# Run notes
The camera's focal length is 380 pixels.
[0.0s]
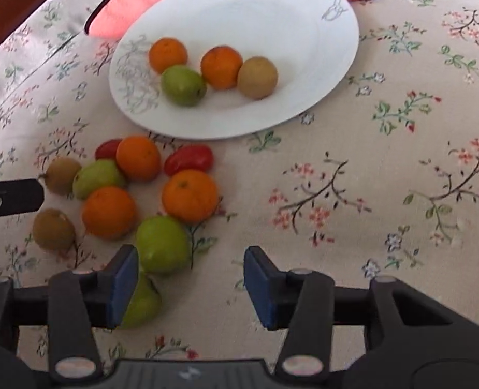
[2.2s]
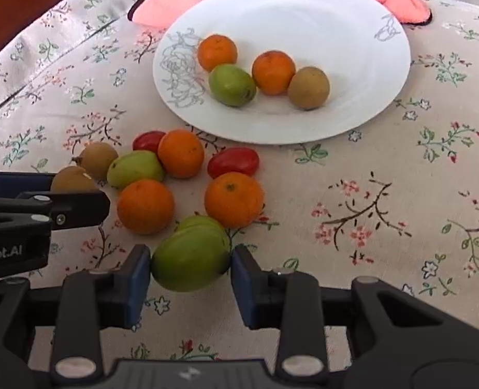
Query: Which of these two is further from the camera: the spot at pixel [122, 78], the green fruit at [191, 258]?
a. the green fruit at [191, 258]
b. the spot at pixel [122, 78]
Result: b
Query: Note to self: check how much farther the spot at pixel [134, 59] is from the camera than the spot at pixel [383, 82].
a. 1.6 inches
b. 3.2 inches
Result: b
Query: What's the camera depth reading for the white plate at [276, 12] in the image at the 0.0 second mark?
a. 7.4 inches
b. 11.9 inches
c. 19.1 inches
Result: b
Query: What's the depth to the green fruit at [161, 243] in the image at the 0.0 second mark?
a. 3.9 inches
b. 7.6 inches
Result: b
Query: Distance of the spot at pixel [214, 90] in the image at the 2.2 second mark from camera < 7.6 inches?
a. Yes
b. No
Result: b
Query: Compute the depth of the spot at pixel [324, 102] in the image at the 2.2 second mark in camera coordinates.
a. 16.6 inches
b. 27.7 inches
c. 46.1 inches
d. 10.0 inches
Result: d
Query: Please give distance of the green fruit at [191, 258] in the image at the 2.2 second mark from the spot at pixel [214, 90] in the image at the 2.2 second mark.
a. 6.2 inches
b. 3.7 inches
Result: a
